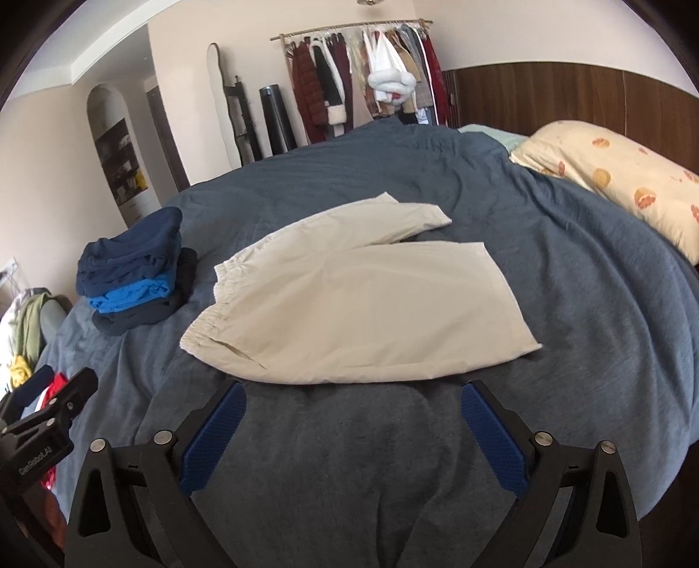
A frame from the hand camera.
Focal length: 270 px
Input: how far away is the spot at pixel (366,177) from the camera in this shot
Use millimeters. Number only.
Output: 712
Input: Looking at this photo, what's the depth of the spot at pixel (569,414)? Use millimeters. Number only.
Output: 143
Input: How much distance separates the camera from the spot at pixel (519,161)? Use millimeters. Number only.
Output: 583
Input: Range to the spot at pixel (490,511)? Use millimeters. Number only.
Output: 121
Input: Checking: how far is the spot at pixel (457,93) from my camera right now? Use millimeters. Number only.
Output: 1225
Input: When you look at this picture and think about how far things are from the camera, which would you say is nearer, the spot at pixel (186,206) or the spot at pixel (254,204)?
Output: spot at pixel (254,204)
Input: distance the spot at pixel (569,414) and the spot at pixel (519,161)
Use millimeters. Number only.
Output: 721
